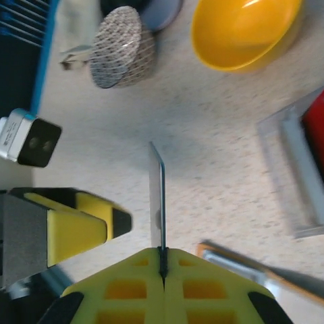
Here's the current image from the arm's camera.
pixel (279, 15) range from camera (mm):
263
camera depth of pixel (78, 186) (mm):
514
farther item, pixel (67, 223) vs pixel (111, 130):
pixel (111, 130)
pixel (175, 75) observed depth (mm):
371
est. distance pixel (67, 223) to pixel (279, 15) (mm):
273
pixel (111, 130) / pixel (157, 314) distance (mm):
423
